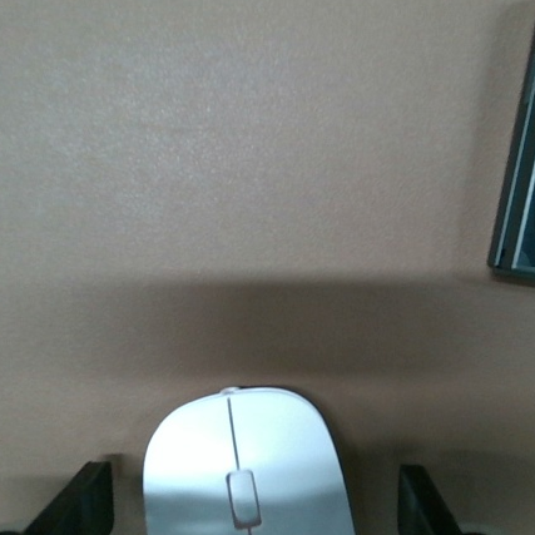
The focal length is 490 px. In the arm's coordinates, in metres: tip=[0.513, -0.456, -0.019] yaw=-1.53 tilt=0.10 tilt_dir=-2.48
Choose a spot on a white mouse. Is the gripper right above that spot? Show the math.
White mouse: at (248, 509)
Going straight down, the gripper lands at: (256, 475)
Offset right in the image ≈ -0.002 m
Offset up in the image ≈ 0.003 m
Image right, in the arm's axes = (cos(yaw), sin(yaw)) = (cos(-1.53), sin(-1.53)) = (0.041, -0.999)
Image up, in the arm's axes = (-sin(yaw), cos(yaw)) = (0.999, 0.041)
Move = offset right × image right + offset up × image up = -0.002 × (0.041, -0.999) + 0.003 × (0.999, 0.041) = (0.003, 0.002) m
Target = tip + move = (0.513, -0.456) + (0.003, 0.002) = (0.516, -0.454) m
Distance to move = √(0.003² + 0.002²) = 0.004 m
Lined up (within 0.02 m)? 0.004 < 0.02, so yes
